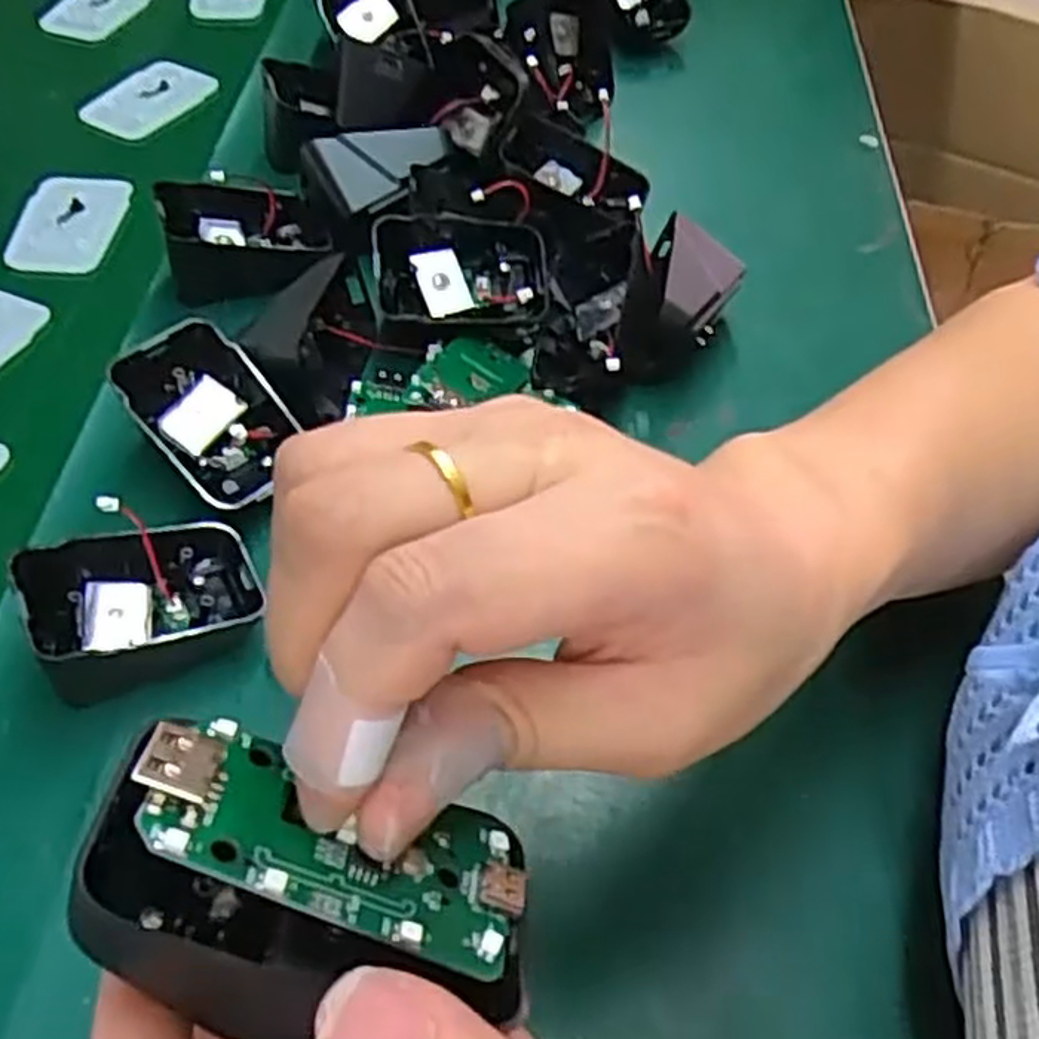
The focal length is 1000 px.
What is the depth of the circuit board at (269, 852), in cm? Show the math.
Edges: (133, 765), (524, 912)
Real size ≈ 6.7 cm
Apparent size = √((524 - 133)² + (912 - 765)²) = 418 px
Depth = focal length × real size / apparent size = 1000 × 6.7 / 418 = 16.0 cm
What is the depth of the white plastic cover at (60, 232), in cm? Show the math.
Edges: (4, 264), (132, 185)
Real size ≈ 6.9 cm
Apparent size = √((132 - 4)² + (264 - 185)²) = 150 px
Depth = focal length × real size / apparent size = 1000 × 6.9 / 150 = 46.0 cm
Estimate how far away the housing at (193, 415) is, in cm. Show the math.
Edges: (145, 343), (269, 497)
Real size ≈ 7.0 cm
Apparent size = √((269 - 145)² + (497 - 343)²) = 198 px
Depth = focal length × real size / apparent size = 1000 × 7.0 / 198 = 35.4 cm
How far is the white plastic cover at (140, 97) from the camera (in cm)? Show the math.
Edges: (78, 117), (218, 82)
Real size ≈ 7.6 cm
Apparent size = √((218 - 78)² + (117 - 82)²) = 144 px
Depth = focal length × real size / apparent size = 1000 × 7.6 / 144 = 52.8 cm
